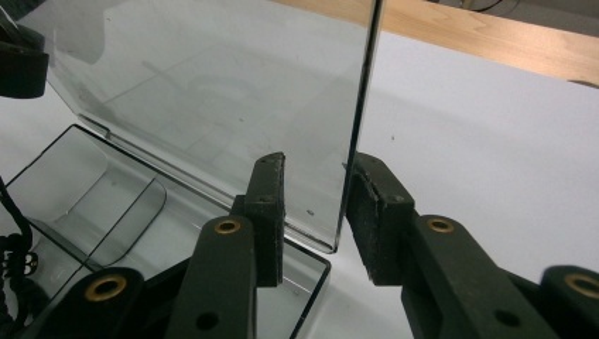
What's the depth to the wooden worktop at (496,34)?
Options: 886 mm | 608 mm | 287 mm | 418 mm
287 mm
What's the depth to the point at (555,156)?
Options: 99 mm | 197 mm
197 mm
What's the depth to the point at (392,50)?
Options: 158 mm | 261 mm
261 mm
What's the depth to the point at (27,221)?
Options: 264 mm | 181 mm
181 mm
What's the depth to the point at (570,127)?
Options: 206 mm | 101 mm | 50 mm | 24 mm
206 mm
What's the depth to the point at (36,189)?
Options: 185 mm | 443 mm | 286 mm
185 mm
